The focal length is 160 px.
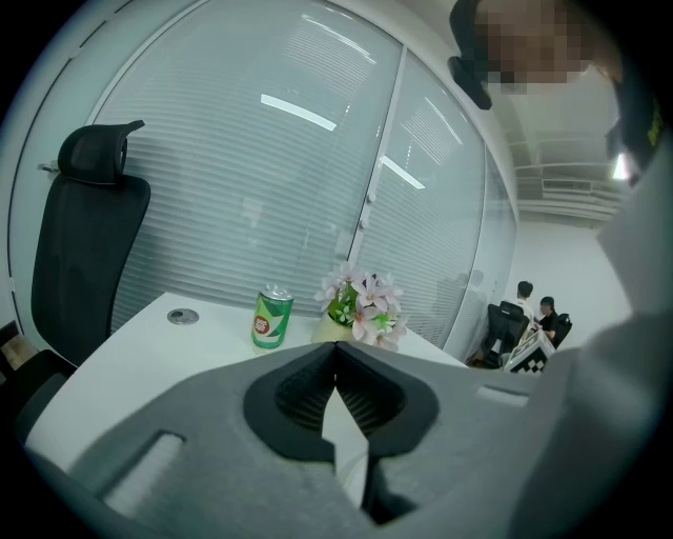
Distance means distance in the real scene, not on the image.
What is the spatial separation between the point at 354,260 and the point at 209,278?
455 millimetres

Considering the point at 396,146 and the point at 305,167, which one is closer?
the point at 305,167

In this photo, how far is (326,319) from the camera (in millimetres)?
311

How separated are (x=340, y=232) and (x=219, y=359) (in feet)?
1.488

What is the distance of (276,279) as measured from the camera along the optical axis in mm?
457

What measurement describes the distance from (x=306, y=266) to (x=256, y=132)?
43.4 cm

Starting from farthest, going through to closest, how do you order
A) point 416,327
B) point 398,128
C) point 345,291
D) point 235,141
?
point 416,327 → point 398,128 → point 235,141 → point 345,291

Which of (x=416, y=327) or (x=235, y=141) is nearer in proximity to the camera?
(x=235, y=141)

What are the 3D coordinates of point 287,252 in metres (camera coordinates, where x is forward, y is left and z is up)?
(0.457, 0.148, 0.044)

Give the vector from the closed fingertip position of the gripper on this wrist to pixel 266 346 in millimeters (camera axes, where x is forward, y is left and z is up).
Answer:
(151, 139, -95)

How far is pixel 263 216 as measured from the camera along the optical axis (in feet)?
1.343

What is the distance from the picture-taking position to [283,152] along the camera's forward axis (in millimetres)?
390

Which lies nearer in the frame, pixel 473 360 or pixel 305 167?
pixel 305 167

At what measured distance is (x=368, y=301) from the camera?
0.257m

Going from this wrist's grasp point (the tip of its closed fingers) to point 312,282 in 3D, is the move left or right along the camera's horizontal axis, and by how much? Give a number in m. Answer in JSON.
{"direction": "left", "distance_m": 0.088}

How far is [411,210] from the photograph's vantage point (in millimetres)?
625

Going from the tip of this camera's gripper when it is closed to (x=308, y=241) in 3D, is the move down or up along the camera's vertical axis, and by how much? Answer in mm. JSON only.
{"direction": "up", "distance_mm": 131}

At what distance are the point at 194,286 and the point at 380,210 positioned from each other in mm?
655

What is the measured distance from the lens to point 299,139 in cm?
39.7

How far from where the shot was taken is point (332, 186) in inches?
18.59

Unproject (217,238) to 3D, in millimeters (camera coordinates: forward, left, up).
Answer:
(368, 327, 77)

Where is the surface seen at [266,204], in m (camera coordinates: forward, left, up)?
(0.406, 0.198, 0.174)

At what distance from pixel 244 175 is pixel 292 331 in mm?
431

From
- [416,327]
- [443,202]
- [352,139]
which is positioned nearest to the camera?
[352,139]

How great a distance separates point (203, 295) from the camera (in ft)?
1.222

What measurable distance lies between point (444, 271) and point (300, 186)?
872mm

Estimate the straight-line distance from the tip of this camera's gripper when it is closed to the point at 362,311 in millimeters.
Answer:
152
